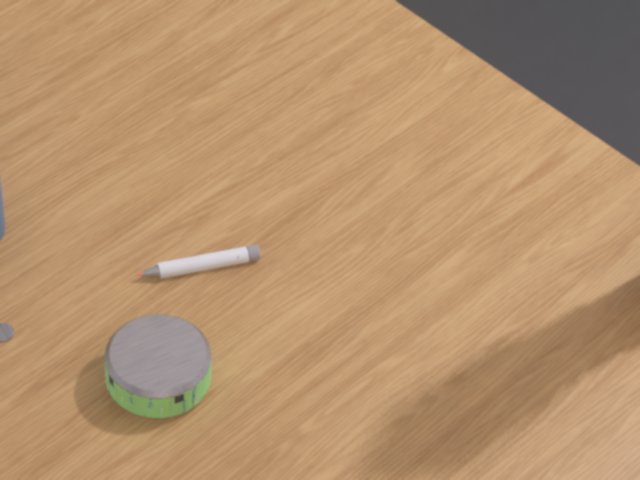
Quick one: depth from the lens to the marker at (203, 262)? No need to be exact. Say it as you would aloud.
Five feet.

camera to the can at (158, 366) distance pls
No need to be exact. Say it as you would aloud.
Five feet.

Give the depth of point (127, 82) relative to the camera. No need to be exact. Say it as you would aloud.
Six feet.

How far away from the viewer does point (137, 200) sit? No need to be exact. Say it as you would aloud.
Five feet.

